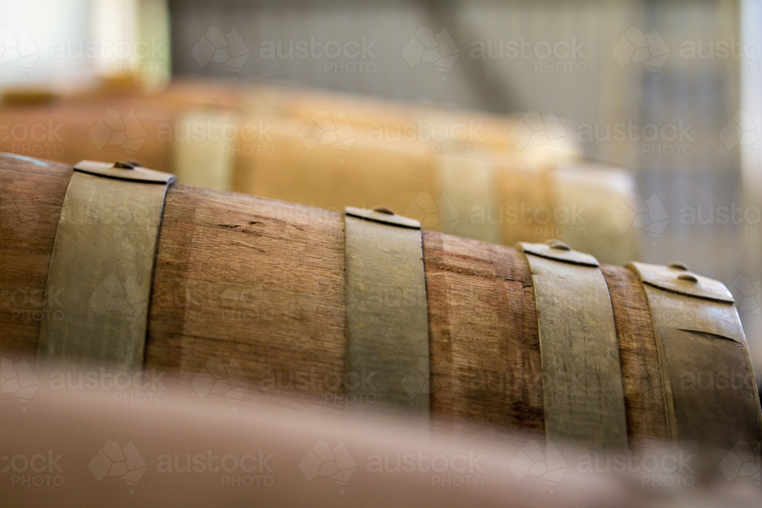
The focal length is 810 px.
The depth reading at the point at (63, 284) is 39 cm.
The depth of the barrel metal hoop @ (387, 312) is 41 cm.
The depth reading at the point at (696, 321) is 45 cm.
